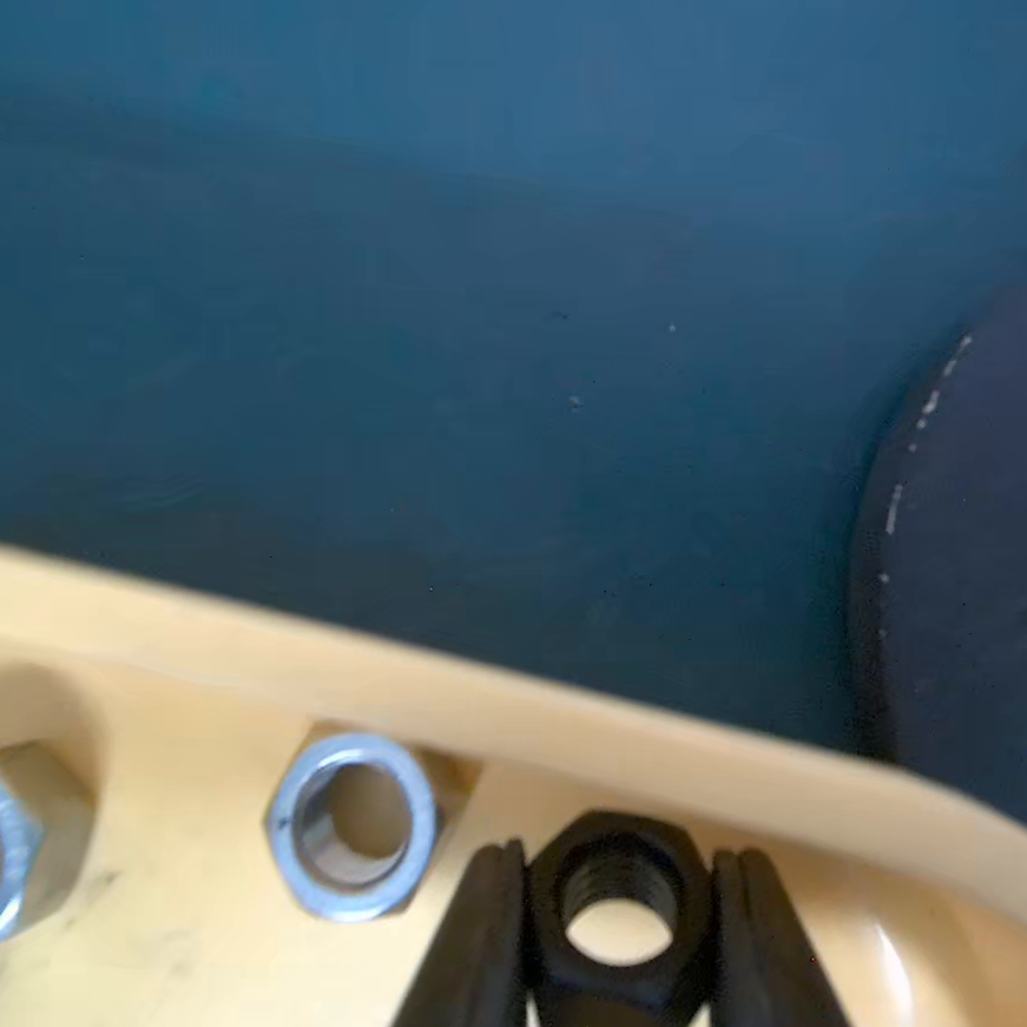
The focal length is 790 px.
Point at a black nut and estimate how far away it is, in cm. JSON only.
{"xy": [614, 1012], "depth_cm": 7.6}
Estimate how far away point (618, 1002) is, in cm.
7.5
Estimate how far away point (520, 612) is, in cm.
13.0
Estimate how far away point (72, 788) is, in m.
0.122
